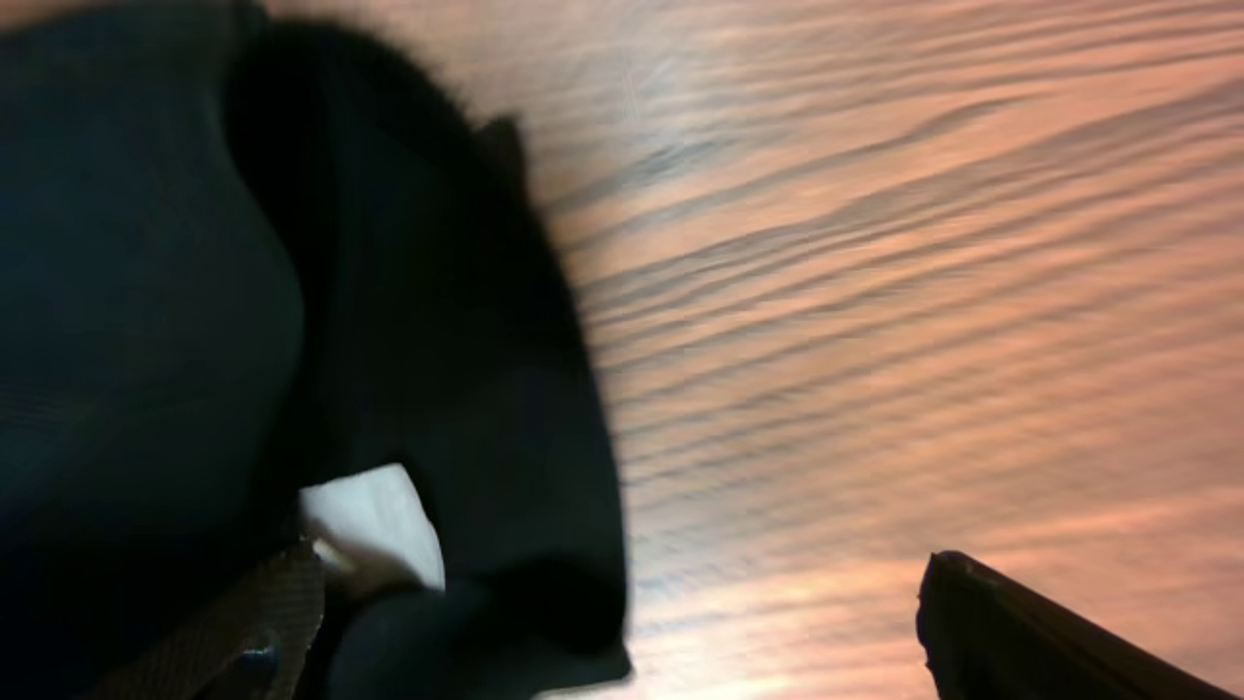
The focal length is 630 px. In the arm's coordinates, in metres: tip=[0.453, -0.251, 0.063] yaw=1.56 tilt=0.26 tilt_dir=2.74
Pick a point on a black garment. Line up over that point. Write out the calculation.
Black garment: pixel (286, 304)
Going straight down, the gripper lands at: (594, 425)
Error right in the picture: about -0.074 m
Error up in the picture: about 0.031 m
Picture right, in the arm's axes = (cos(yaw), sin(yaw)) = (cos(1.56), sin(1.56)) = (0.011, 1.000)
Picture up, in the arm's axes = (-sin(yaw), cos(yaw)) = (-1.000, 0.011)
Move = error right * picture right + error up * picture up = -0.074 * (0.011, 1.000) + 0.031 * (-1.000, 0.011) = (-0.032, -0.074) m
Target = tip + move = (0.453, -0.251) + (-0.032, -0.074) = (0.421, -0.325) m
Distance to move = sqrt((-0.032)^2 + (-0.074)^2) = 0.081 m
Already lined up (within 0.02 m)? 0.081 >= 0.02, so no
